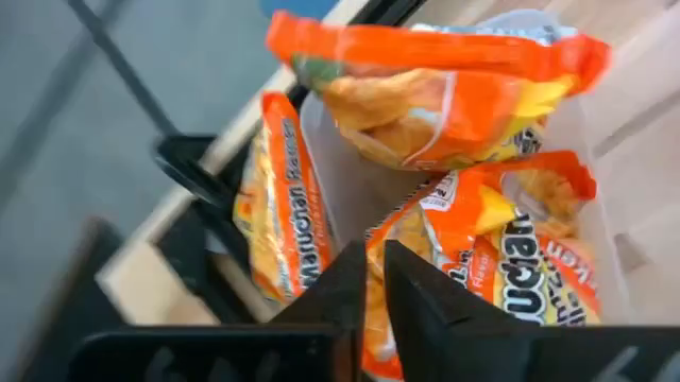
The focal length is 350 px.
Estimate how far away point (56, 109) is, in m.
1.54
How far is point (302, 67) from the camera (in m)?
0.12
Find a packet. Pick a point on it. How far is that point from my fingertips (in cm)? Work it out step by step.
Where the fingertips would meet: pixel (375, 254), depth ≈ 11.0 cm
Packet: pixel (436, 96), depth ≈ 11.7 cm
Ahead = object depth − fingertip depth = 11.7 − 11.0 = 0.7 cm
Right of the fingertips ≈ 2.2 cm
Down from the fingertips ≈ -5.3 cm
Straight-line distance = √(ahead² + right² + down²) = √(0.7² + 2.2² + (-5.3)²) = 5.8 cm
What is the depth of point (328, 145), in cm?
25.1
